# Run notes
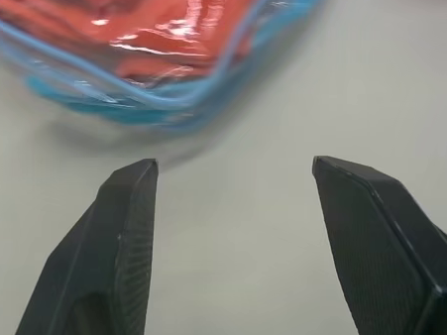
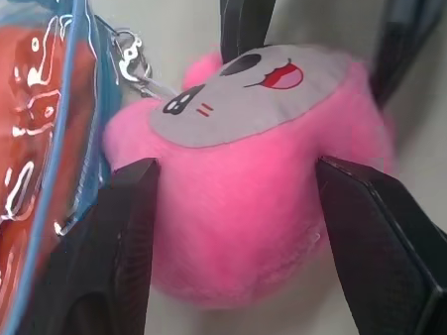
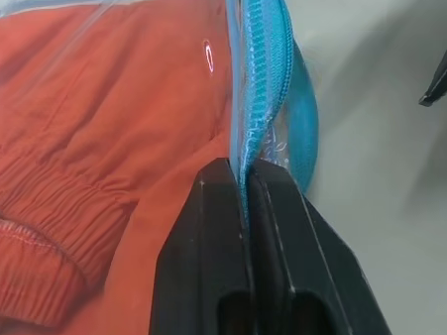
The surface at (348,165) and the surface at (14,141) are 141 mm apart.
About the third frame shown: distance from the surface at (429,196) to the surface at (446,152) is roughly 25 mm
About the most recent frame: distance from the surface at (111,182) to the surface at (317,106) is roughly 111 mm
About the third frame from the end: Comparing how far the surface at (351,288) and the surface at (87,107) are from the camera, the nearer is the surface at (351,288).
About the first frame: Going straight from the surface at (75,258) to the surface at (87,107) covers 126 mm.
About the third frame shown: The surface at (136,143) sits 140 mm from the camera.
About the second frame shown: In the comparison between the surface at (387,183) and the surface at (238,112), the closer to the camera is the surface at (387,183).
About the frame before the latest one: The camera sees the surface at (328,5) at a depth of 183 mm.
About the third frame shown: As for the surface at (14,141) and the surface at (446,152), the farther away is the surface at (446,152).
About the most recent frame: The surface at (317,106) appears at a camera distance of 195 mm.
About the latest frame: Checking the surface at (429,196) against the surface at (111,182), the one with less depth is the surface at (111,182).
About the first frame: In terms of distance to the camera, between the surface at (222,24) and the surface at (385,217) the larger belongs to the surface at (222,24).
